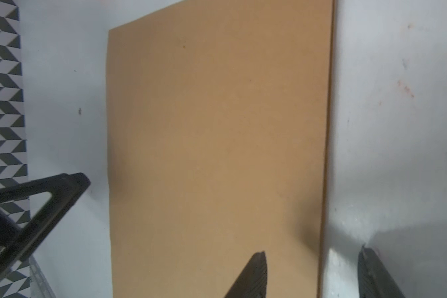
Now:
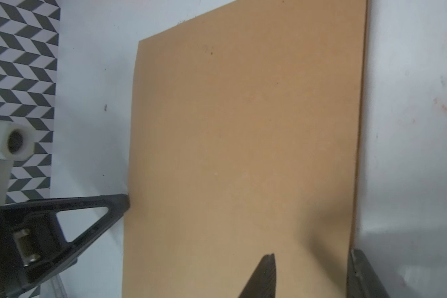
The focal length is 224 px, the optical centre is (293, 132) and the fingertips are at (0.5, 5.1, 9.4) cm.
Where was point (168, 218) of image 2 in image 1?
[154, 215]
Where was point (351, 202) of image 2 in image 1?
[321, 196]
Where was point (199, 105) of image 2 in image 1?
[176, 103]
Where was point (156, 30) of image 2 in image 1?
[126, 19]
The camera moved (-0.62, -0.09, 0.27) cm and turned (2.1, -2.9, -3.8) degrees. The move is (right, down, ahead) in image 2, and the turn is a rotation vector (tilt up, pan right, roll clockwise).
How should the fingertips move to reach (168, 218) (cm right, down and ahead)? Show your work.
In image 1: (154, 215)
Lens distortion: small
With the camera's turn undone = (154, 215) rotated by (-2.1, 2.9, 3.8) degrees = (162, 213)
Shift in x = 162 - 168 = -6 px, too small to triangulate
Depth ~ 18.1 cm
Right of the camera ~ -10.2 cm
Down from the camera ~ 6.5 cm
From the fingertips = (right, down, depth) - fingertips = (-10.2, 6.5, 18.1) - (0.5, 5.1, 9.4) = (-10.7, 1.4, 8.7) cm
Between the fingers? no
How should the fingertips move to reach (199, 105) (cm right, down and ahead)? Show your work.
In image 1: (176, 103)
Lens distortion: small
With the camera's turn undone = (176, 103) rotated by (-2.1, 2.9, 3.8) degrees = (192, 105)
Shift in x = 192 - 199 = -7 px, too small to triangulate
Depth ~ 16.1 cm
Right of the camera = (x - centre x) * depth / focal length = (199 - 293) * 16.1 / 224 = -6.8 cm
Down from the camera = (y - centre y) * depth / focal length = (105 - 132) * 16.1 / 224 = -1.9 cm
From the fingertips = (right, down, depth) - fingertips = (-6.8, -1.9, 16.1) - (0.5, 5.1, 9.4) = (-7.3, -7.0, 6.7) cm
Between the fingers? no
